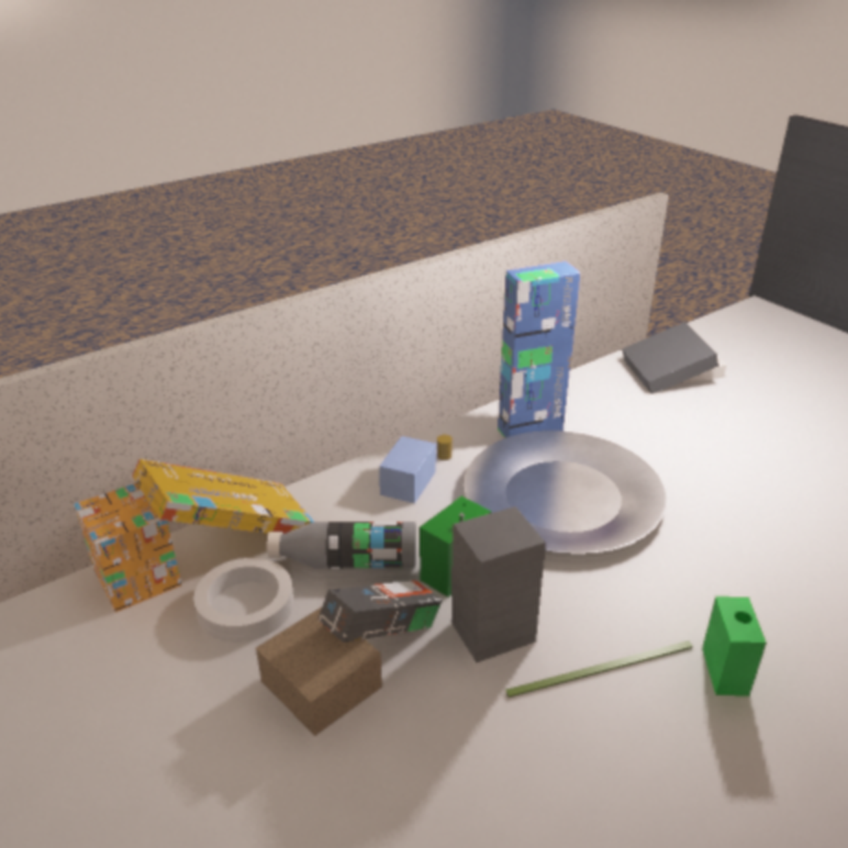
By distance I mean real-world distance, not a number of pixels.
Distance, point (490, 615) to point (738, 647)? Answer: 23 cm.
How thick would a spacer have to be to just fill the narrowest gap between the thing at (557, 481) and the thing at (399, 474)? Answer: 4 cm.
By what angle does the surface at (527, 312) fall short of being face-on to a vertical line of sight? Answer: 90 deg.
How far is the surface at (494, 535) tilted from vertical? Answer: 90 deg.
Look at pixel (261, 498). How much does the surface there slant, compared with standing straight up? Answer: 57 deg.
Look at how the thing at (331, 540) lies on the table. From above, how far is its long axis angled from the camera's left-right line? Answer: 0 deg.
